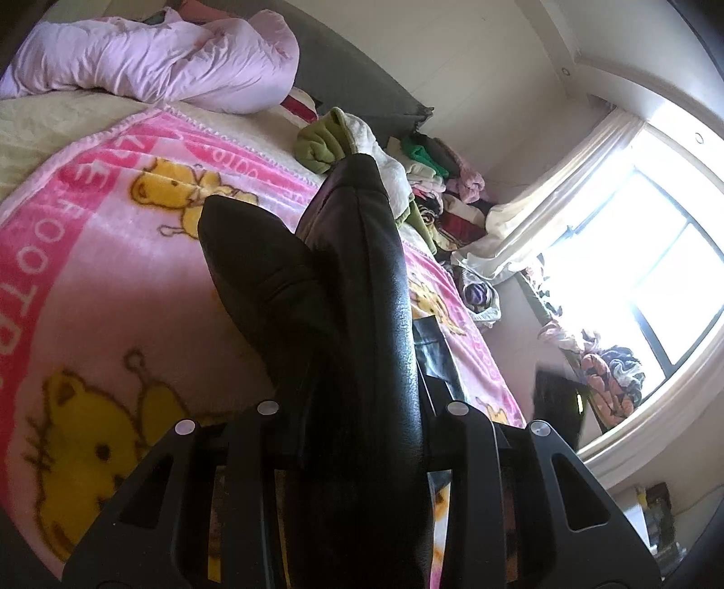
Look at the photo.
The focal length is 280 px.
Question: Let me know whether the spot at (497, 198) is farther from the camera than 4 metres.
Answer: No.

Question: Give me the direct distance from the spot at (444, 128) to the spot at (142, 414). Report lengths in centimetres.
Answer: I get 258 centimetres.

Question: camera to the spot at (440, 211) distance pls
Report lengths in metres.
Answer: Roughly 1.78 metres.

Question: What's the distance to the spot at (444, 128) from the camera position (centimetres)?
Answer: About 206 centimetres.

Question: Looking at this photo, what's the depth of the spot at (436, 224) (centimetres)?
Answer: The spot at (436, 224) sits about 184 centimetres away.

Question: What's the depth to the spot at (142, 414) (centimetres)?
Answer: The camera is 14 centimetres from the spot at (142, 414).

